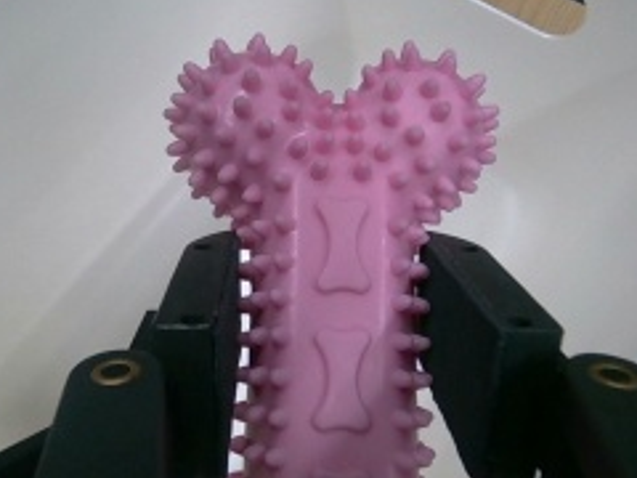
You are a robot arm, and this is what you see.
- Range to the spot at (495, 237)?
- ~0.286 meters
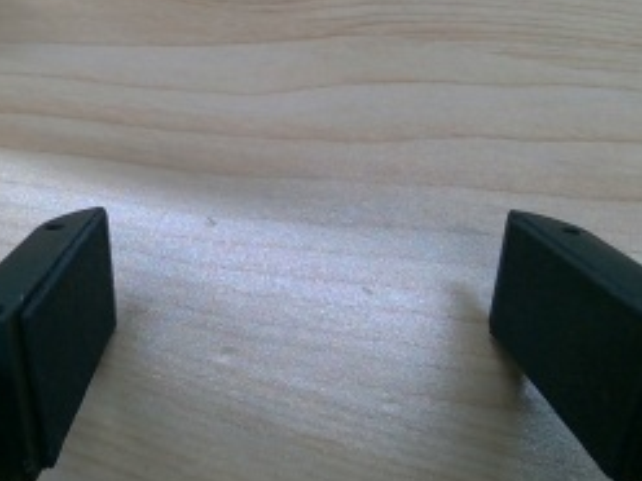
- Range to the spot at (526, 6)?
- ~0.149 meters
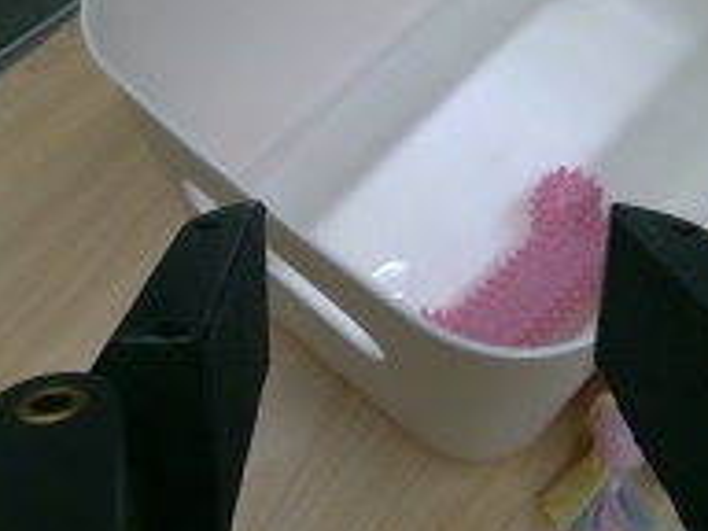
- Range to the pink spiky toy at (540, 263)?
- ~0.311 meters
